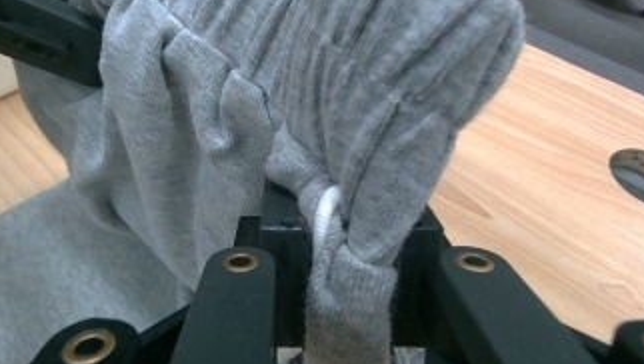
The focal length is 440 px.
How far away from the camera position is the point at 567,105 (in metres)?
0.332

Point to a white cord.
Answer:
(327,213)

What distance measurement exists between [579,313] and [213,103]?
0.730ft

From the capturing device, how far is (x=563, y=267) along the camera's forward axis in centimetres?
24.7

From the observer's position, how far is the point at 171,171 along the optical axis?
11.5cm

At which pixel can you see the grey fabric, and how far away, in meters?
(291, 77), 0.086 meters

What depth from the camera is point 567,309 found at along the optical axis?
9.13 inches

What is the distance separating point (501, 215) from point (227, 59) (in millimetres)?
217

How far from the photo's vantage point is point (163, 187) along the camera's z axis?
4.64 inches

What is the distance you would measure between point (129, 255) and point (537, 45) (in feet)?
4.982

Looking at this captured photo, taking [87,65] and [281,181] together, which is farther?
[87,65]

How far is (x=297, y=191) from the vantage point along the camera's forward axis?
0.087m

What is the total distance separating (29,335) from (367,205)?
0.601ft

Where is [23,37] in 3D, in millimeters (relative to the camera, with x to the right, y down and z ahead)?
(-92, -44, 125)

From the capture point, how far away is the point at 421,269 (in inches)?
3.15

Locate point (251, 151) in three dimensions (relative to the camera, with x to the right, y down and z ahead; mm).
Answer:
(-16, -7, 97)

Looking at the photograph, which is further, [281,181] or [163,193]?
[163,193]

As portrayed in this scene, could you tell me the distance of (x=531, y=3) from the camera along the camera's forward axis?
1582 millimetres

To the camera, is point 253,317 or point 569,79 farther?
point 569,79
